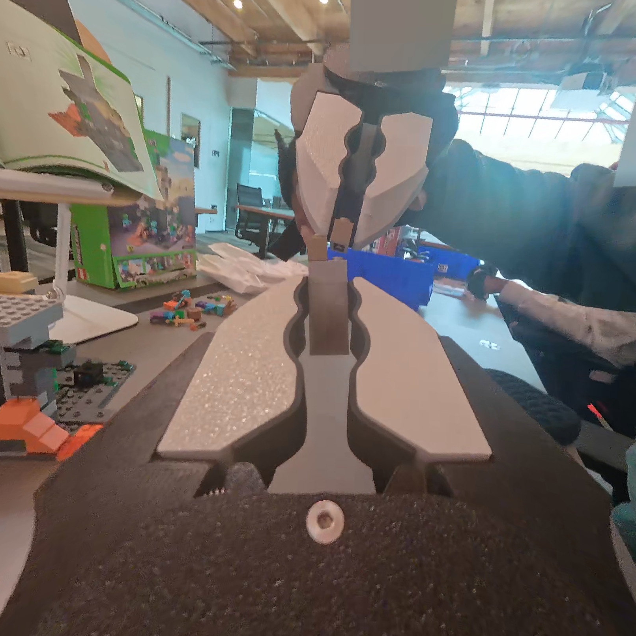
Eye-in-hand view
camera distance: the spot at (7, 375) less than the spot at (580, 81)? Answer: yes
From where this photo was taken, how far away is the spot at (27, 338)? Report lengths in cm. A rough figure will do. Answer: 21
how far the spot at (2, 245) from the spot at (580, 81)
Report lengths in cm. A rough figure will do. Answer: 600
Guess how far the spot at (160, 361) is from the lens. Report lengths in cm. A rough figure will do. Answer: 36
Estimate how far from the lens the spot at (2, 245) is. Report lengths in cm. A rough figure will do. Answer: 290
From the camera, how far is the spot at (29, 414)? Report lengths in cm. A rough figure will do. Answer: 22
